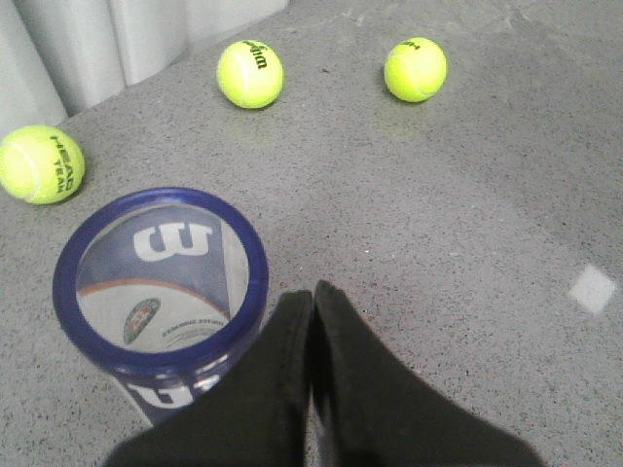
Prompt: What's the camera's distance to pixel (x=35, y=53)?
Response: 42.1 centimetres

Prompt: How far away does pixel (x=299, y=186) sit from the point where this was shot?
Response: 46.6 centimetres

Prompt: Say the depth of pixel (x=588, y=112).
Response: 57.0 centimetres

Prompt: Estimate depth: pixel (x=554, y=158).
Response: 52.4 centimetres

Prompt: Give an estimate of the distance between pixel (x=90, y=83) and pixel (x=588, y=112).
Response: 55.5 centimetres

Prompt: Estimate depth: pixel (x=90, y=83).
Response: 47.8 centimetres

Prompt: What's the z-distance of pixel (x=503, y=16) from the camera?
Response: 65.3 centimetres

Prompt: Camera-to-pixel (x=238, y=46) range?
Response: 47.0 centimetres

